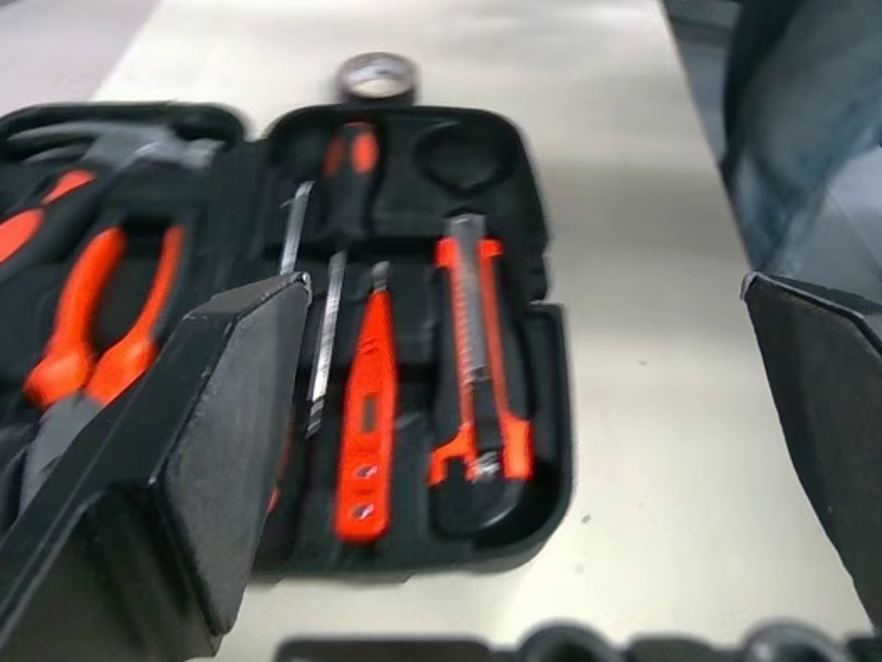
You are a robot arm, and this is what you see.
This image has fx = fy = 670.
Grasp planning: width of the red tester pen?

2.0 cm

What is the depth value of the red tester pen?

25.0 cm

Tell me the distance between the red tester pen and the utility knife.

5.0 cm

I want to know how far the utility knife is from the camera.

26.8 cm

